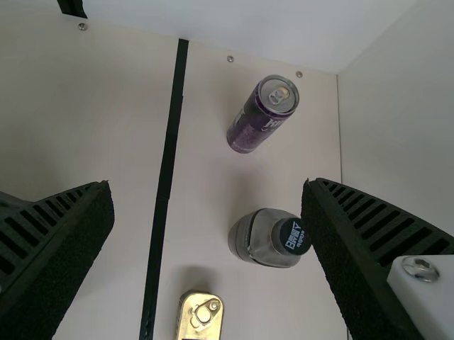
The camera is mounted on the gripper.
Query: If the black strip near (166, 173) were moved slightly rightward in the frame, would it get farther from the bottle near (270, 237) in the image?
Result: no
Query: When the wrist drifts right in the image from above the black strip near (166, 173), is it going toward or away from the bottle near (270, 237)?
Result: toward
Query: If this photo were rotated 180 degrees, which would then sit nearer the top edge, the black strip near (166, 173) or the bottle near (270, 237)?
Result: the bottle
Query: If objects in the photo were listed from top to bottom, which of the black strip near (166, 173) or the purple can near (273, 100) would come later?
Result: the black strip
